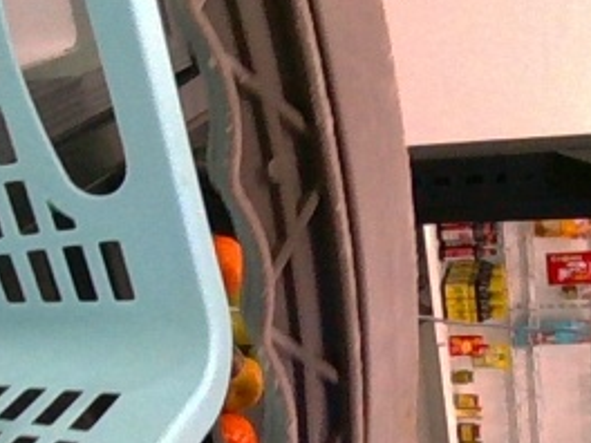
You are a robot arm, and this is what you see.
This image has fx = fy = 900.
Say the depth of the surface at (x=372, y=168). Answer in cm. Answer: 10.6 centimeters
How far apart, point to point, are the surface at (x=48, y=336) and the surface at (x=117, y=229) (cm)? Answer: 5.7 centimeters
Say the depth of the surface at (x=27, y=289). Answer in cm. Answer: 34.5 centimeters
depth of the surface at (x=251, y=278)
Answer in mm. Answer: 106 millimeters
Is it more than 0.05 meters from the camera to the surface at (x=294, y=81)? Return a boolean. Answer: true
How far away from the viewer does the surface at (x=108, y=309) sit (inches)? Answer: 13.5 inches
